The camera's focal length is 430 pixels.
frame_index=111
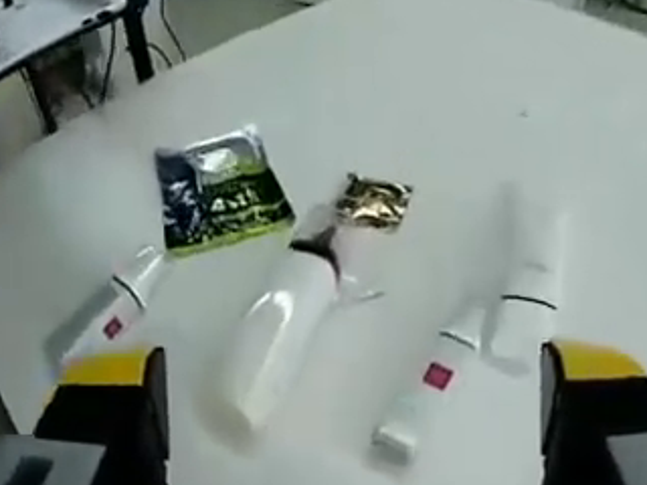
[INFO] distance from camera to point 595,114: 0.469 metres
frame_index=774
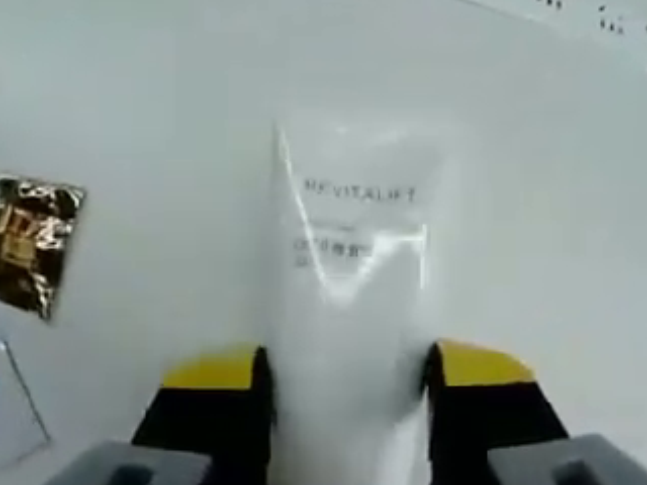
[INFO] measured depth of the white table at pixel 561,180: 0.163 metres
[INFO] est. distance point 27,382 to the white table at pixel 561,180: 0.256 metres
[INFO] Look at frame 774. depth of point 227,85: 0.185 metres
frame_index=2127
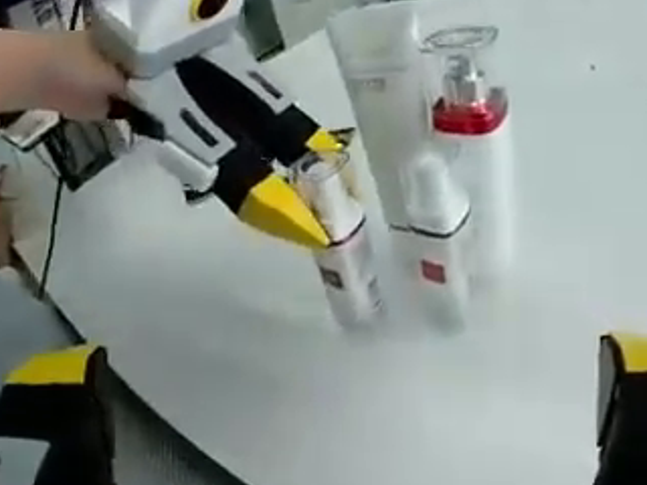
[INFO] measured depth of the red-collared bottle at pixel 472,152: 0.213 metres
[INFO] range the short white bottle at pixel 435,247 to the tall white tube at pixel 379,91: 0.098 metres
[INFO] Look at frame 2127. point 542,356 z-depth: 0.225 metres
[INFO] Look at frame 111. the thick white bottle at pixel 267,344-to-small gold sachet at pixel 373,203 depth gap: 0.119 metres
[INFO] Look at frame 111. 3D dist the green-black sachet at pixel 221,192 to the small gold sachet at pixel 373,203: 0.144 metres
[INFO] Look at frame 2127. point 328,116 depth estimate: 0.580 metres
